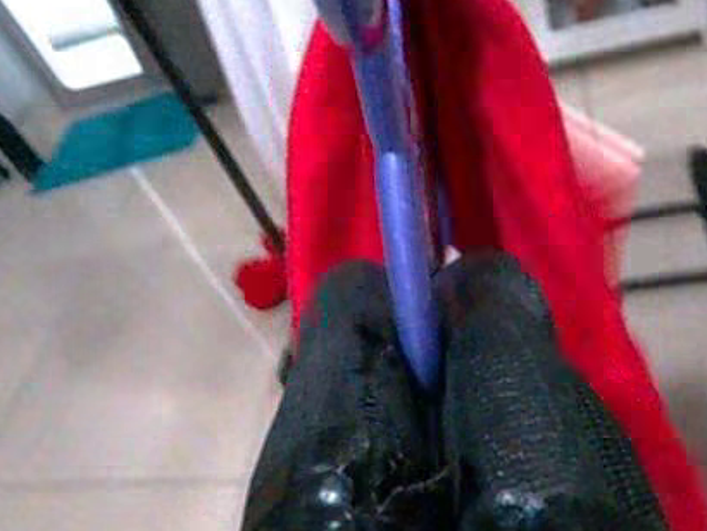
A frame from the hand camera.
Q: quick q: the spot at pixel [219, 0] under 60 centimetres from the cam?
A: No
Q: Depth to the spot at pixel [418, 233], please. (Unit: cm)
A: 7.7 centimetres
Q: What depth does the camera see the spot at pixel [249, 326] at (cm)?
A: 114.4 centimetres
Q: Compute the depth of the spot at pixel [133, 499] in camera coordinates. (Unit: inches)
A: 39.3 inches
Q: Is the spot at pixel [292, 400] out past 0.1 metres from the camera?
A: No
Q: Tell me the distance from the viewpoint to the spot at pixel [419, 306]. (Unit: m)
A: 0.074 metres
